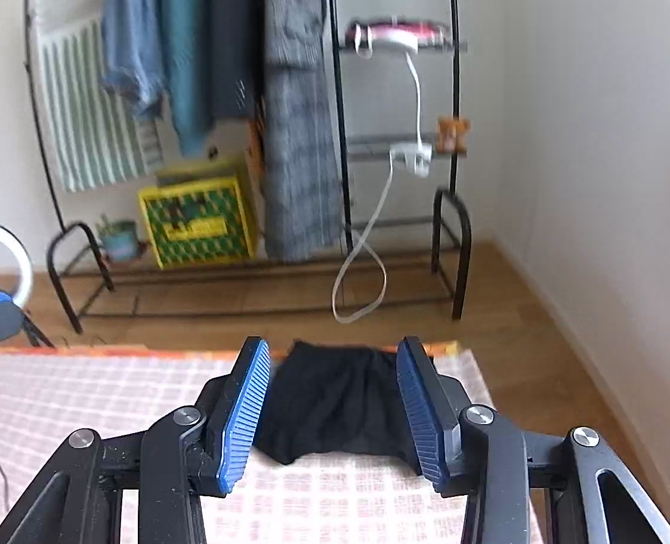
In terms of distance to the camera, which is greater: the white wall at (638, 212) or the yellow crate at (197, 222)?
the yellow crate
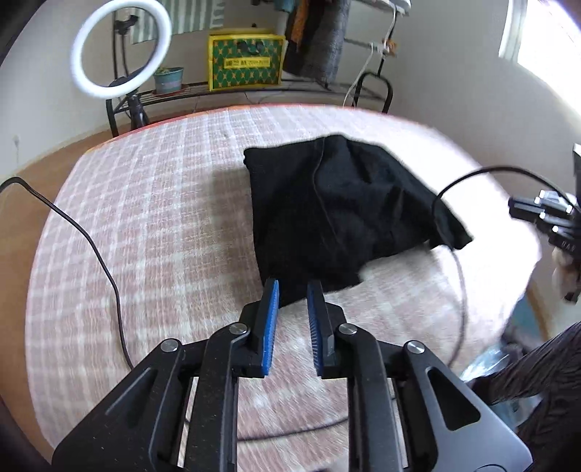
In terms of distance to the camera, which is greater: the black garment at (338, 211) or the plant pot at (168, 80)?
the plant pot
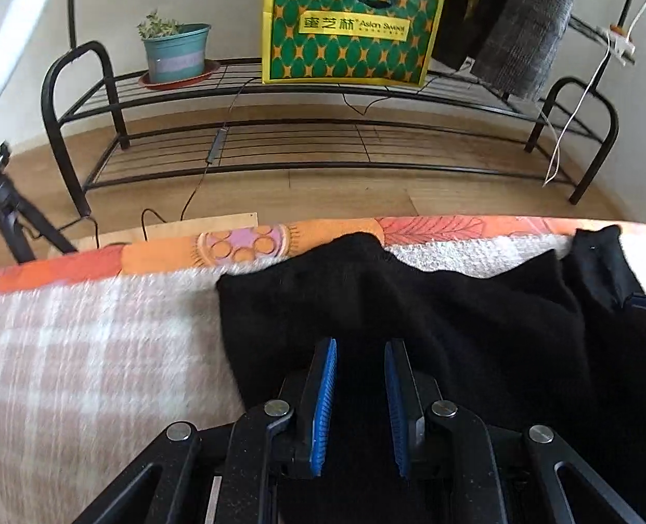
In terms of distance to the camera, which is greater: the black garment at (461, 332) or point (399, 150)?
point (399, 150)
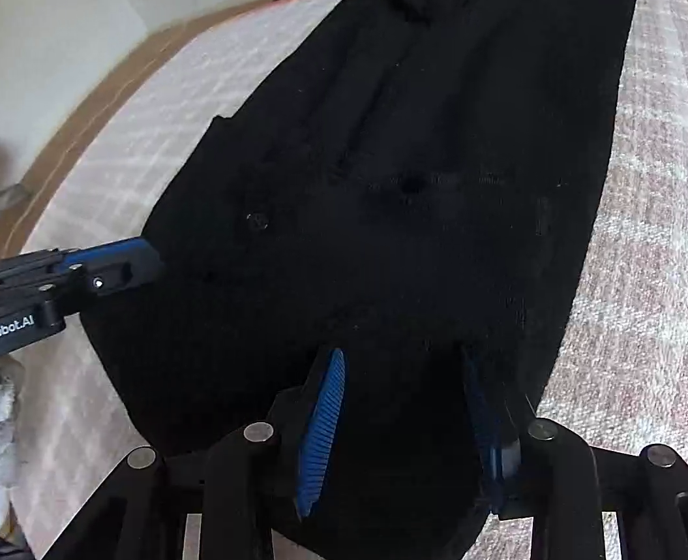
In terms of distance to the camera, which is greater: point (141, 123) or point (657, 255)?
point (141, 123)
